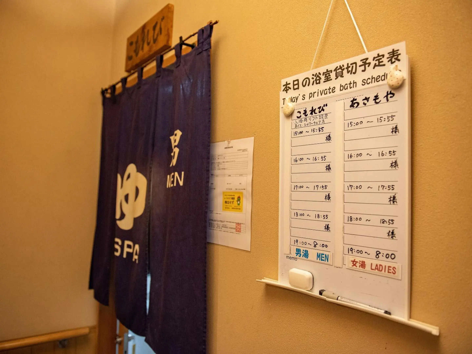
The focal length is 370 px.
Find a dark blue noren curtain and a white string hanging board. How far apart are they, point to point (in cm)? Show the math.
Dark blue noren curtain: pixel (133, 202), depth ≈ 130.4 cm
White string hanging board: pixel (349, 183), depth ≈ 73.1 cm
Offset across the image ≈ 59.4 cm
Depth offset = 130.4 − 73.1 = 57.3 cm
Straight-line distance = √(offset across the image² + depth offset²) = √(59.4² + 57.3²) = 82.5 cm
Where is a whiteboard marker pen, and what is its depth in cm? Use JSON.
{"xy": [350, 301], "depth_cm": 71.3}
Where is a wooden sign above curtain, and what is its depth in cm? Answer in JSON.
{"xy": [150, 38], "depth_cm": 136.9}
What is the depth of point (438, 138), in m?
0.650
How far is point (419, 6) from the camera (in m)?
0.677
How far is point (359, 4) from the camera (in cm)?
75.0
